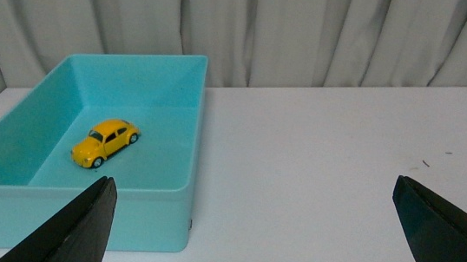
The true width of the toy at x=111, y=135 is 1.7 inches.
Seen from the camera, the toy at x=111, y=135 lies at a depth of 18.5 inches.
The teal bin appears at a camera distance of 16.6 inches.
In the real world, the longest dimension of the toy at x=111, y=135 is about 3.6 inches.
